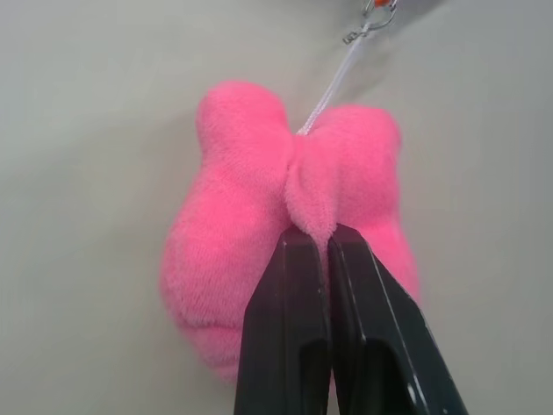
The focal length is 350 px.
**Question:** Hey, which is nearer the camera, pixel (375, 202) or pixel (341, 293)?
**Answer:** pixel (341, 293)

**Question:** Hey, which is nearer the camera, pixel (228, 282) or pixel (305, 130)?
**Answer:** pixel (228, 282)

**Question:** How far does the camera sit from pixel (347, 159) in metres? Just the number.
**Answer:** 0.099

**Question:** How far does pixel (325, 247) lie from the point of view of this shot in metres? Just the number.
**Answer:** 0.080

